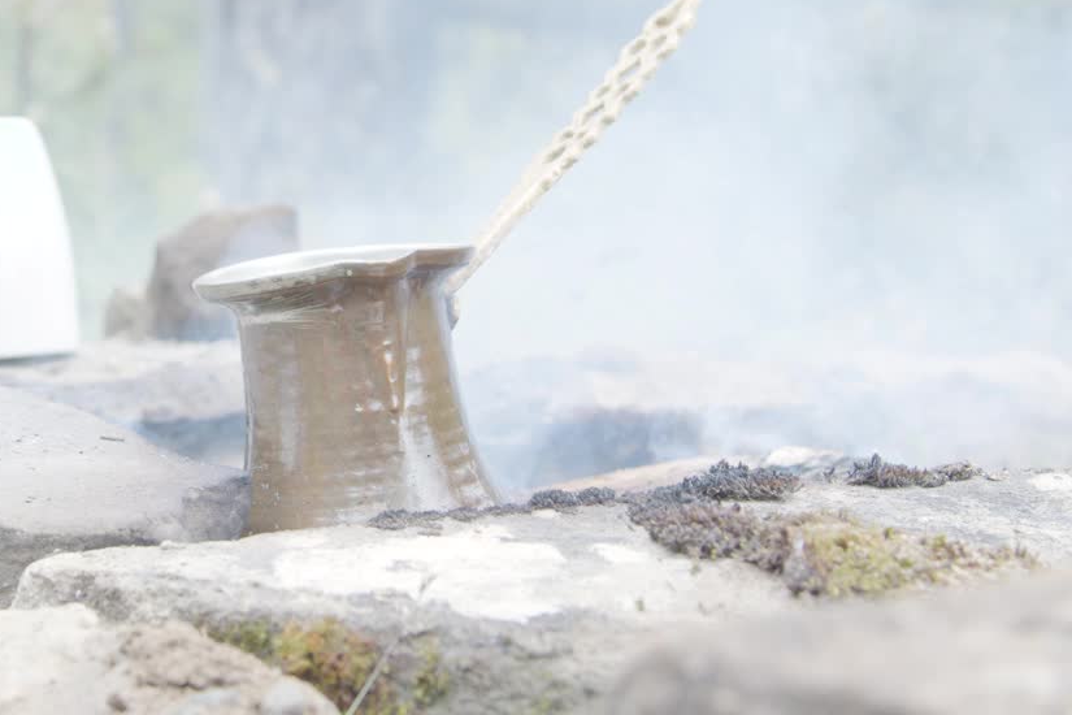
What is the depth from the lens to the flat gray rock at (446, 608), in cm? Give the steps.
Edges: (15, 603), (785, 594)
True size across the view ≈ 19.5 cm
Apparent size = sqrt((785 - 15)^2 + (603 - 594)^2) = 770 px
Focal length ≈ 3170 px
Depth = focal length * true size / apparent size = 3170 * 19.5 / 770 = 80.3 cm
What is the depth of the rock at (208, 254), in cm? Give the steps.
Edges: (155, 247), (299, 247)
True size across the view ≈ 5.5 cm
Apparent size = 299 - 155 = 144 px
Depth = focal length * true size / apparent size = 3170 * 5.5 / 144 = 121.1 cm
